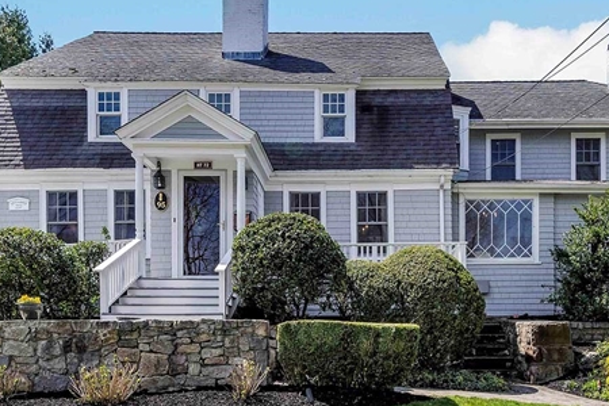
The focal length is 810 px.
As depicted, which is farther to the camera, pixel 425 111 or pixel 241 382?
pixel 425 111

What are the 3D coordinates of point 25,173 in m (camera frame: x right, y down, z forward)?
(-5.64, -0.59, 16.76)

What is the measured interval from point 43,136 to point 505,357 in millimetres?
10641

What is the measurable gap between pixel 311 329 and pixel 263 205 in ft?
22.8

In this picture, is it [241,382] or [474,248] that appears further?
[474,248]

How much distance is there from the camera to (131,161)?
16.8m

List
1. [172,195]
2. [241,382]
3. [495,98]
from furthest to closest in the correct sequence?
[495,98] → [172,195] → [241,382]

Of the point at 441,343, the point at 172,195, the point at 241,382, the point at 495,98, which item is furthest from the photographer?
the point at 495,98

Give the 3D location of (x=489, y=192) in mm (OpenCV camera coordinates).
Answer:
(3996, -219, 17399)

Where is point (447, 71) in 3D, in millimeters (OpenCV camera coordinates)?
(3218, -2963, 18161)

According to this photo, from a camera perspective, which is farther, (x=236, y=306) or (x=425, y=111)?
(x=425, y=111)

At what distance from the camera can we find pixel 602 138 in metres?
19.6

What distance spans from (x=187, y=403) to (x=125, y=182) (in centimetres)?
771

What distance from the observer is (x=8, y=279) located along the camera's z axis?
1174 cm

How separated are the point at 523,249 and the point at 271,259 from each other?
24.7 ft

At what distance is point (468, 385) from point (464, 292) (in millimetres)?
1435

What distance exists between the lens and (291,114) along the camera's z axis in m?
17.7

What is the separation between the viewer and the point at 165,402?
9.83 meters

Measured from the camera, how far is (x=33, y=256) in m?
11.9

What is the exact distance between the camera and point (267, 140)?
17.6 meters

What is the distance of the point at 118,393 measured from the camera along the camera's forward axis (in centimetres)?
963

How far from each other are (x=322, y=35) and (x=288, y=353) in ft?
40.3

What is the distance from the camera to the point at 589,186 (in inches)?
667
